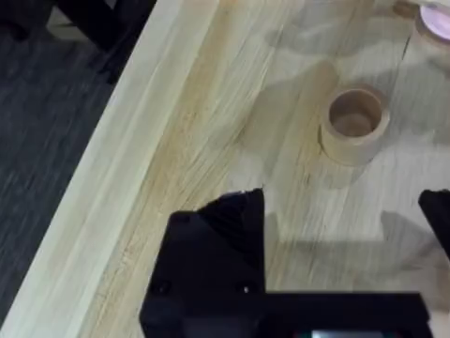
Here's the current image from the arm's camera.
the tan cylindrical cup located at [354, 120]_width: 2.1 inches
